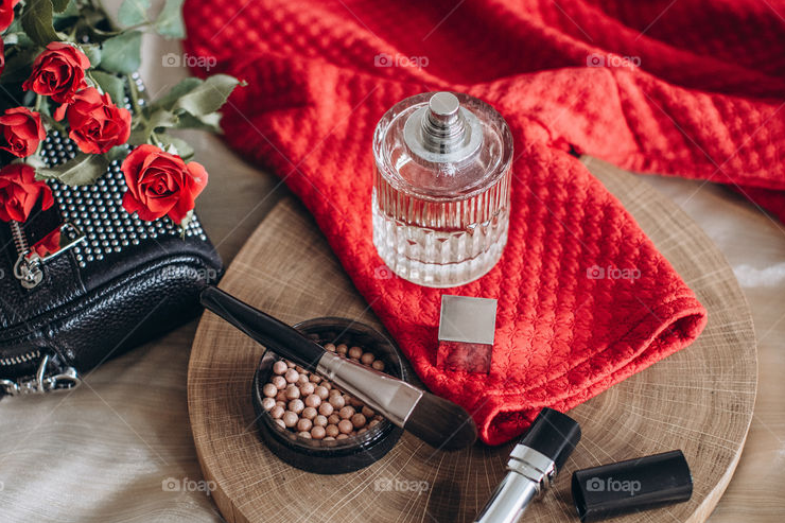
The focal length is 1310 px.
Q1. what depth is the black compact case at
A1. 52.1 centimetres

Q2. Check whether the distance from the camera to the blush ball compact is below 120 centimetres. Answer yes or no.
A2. Yes

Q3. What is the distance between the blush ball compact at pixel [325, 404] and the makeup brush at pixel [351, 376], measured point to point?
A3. 2.3 centimetres

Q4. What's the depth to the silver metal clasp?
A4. 57.1 centimetres

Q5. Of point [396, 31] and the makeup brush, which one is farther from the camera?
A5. Point [396, 31]

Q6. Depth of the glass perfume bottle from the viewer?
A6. 55.4 centimetres

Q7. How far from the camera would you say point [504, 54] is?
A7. 68.8 centimetres

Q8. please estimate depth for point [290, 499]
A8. 53.0 centimetres

